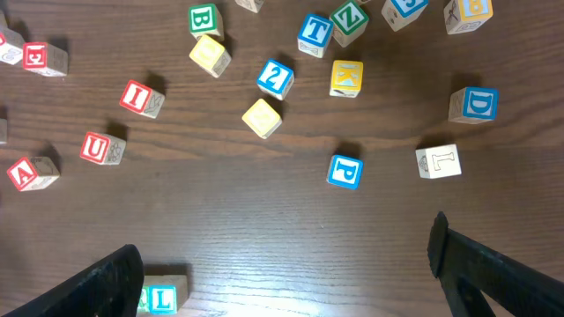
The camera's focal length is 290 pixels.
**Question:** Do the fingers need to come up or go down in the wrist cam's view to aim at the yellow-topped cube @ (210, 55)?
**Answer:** up

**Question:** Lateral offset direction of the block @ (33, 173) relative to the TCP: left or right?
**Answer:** left

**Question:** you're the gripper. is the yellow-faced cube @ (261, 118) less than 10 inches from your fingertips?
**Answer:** yes

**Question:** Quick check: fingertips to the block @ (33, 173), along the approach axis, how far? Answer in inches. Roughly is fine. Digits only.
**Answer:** 8

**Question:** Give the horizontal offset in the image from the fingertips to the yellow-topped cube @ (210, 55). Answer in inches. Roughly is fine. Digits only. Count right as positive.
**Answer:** -3

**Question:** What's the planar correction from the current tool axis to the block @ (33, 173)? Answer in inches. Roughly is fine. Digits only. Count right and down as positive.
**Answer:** [-11, 3]

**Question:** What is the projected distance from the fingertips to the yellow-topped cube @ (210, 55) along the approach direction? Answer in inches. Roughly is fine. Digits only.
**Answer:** 10

